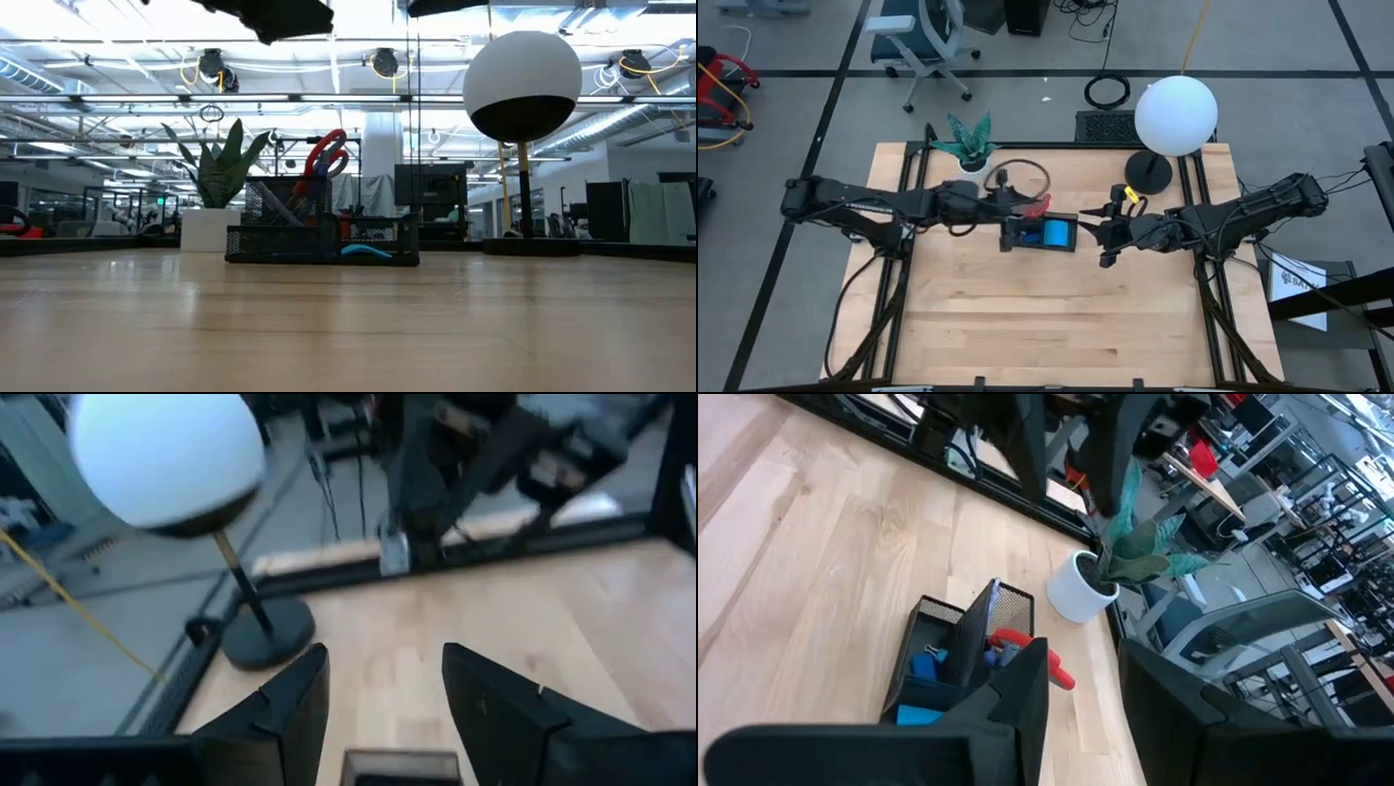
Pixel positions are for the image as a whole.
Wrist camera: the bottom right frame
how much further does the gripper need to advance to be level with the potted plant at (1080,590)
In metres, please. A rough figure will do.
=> 0.39 metres
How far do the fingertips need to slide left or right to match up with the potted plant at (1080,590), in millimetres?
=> Right by 39 millimetres
